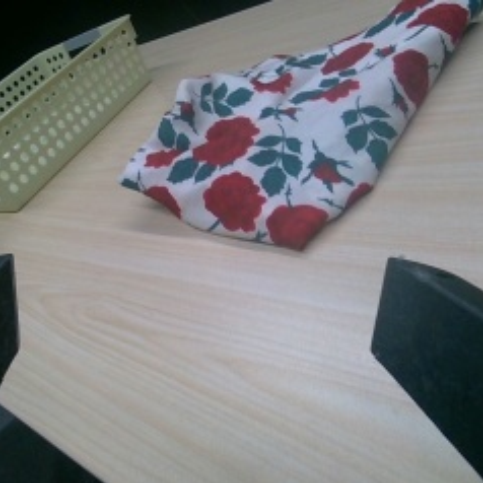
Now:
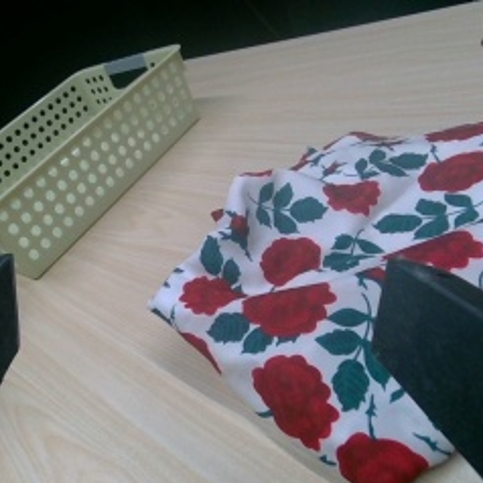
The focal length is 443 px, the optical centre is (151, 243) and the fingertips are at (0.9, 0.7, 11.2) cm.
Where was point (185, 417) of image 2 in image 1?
[154, 251]
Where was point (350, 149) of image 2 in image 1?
[271, 64]
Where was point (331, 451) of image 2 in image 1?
[263, 224]
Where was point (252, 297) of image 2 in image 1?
[199, 146]
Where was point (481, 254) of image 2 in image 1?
[357, 87]
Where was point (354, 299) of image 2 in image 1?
[272, 128]
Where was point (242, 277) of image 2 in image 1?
[191, 144]
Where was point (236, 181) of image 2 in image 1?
[182, 82]
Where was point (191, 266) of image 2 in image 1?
[151, 144]
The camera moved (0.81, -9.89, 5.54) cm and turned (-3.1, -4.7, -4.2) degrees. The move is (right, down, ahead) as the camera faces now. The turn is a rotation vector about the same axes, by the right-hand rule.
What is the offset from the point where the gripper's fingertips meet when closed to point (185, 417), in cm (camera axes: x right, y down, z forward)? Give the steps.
Match in image 1: (154, 251)
Lens distortion: small
With the camera's turn undone = (154, 251) rotated by (3.1, 4.7, 4.2) degrees = (191, 229)
Parallax in y = 229 − 417 = -188 px
Pixels from centre = 229 − 243 = -14 px
Depth = (focal length × move down − pixels from centre × move ahead) ÷ parallax = (443 × (-9.89) − (-14) × 5.54) ÷ (-188) = (-4381.27 − (-77.56)) ÷ (-188) = -4303.71 ÷ (-188) = 22.9 cm
Right of the camera = (x − centre x) × depth ÷ focal length = (185 − 151) × 22.9 ÷ 443 = 1.8 cm
Down from the camera = (y − centre y) × depth ÷ focal length = (417 − 243) × 22.9 ÷ 443 = 9.0 cm
Offset = (right, down, depth) − fingertips = (1.8, 9.0, 22.9) − (0.9, 0.7, 11.2) = (0.9, 8.3, 11.7) cm
Between the fingers? no
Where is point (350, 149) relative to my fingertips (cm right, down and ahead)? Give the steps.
Match in image 1: (271, 64)
Lens distortion: small
With the camera's turn undone = (271, 64) rotated by (3.1, 4.7, 4.2) degrees = (329, 41)
Parallax in y = 41 − 149 = -108 px
Pixels from centre = 41 − 243 = -202 px
Depth = (focal length × move down − pixels from centre × move ahead) ÷ parallax = (443 × (-9.89) − (-202) × 5.54) ÷ (-108) = (-4381.27 − (-1119.08)) ÷ (-108) = -3262.19 ÷ (-108) = 30.2 cm
Right of the camera = (x − centre x) × depth ÷ focal length = (350 − 151) × 30.2 ÷ 443 = 13.6 cm
Down from the camera = (y − centre y) × depth ÷ focal length = (149 − 243) × 30.2 ÷ 443 = -6.4 cm
Offset = (right, down, depth) − fingertips = (13.6, -6.4, 30.2) − (0.9, 0.7, 11.2) = (12.7, -7.1, 19.0) cm
Between the fingers? no
